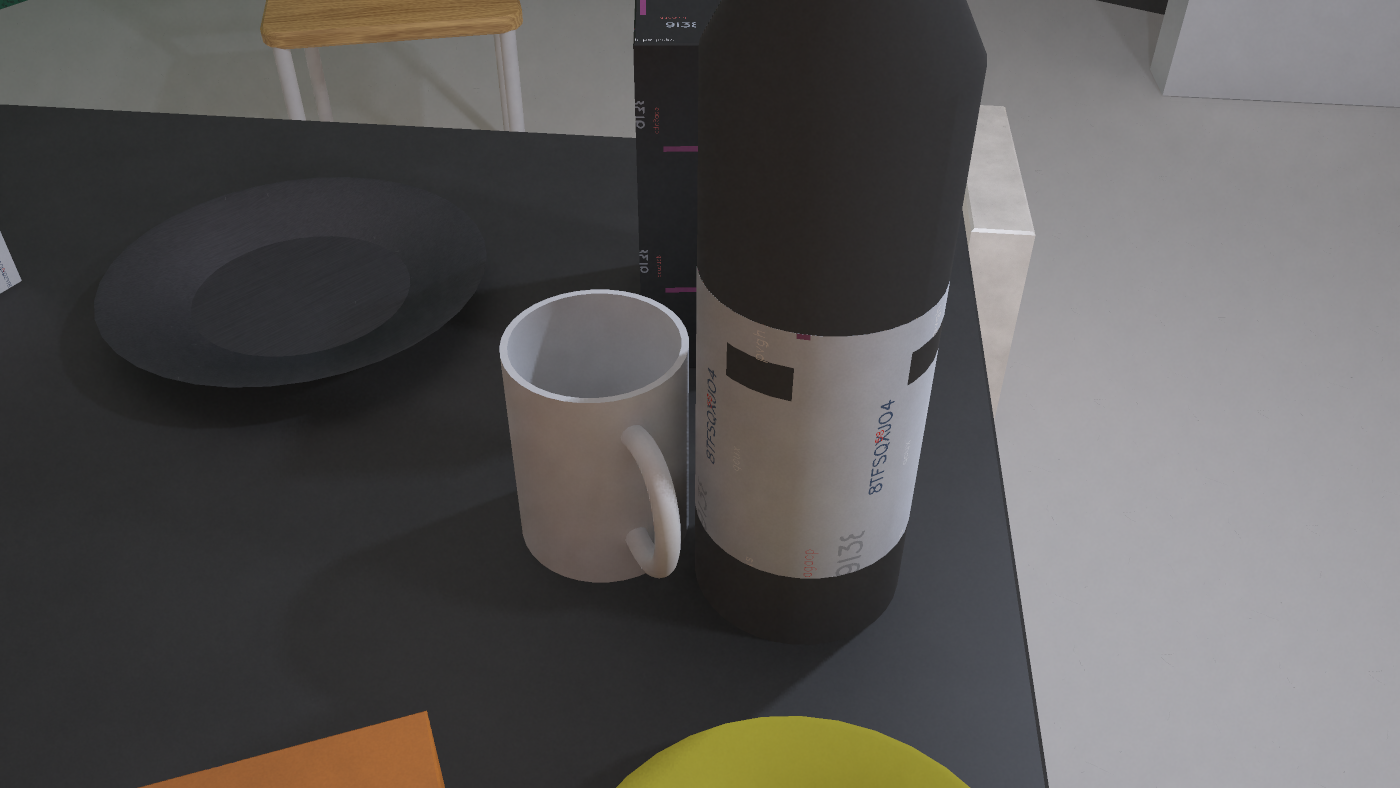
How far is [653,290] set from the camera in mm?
576

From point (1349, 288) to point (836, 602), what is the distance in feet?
6.92

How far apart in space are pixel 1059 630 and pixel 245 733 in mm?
1306

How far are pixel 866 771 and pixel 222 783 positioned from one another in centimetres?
21.2

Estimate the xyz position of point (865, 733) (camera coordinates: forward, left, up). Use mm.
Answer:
(416, -59, -122)

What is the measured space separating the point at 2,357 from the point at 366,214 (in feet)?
0.69

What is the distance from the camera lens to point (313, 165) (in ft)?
2.54

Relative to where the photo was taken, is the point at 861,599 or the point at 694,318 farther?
the point at 694,318

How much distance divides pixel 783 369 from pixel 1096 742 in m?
1.21

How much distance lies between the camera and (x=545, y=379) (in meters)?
0.50

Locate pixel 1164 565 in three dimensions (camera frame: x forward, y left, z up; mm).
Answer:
(1644, -658, -243)

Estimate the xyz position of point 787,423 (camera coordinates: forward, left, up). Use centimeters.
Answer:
(39.7, -3.0, -1.0)

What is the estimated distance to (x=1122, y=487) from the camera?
1.77 meters

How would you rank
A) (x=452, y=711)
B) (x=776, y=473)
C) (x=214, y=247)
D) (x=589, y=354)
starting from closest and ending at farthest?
(x=776, y=473) → (x=452, y=711) → (x=589, y=354) → (x=214, y=247)

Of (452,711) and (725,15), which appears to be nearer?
(725,15)

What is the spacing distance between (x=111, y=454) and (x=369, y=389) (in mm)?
123

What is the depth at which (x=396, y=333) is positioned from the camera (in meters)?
0.61

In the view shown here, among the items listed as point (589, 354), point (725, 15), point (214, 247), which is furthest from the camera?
point (214, 247)

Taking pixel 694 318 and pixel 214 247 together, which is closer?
pixel 694 318

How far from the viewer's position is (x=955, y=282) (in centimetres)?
67.3

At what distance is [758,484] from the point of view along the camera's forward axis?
0.42 metres

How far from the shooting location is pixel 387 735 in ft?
1.18

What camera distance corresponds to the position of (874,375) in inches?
15.14
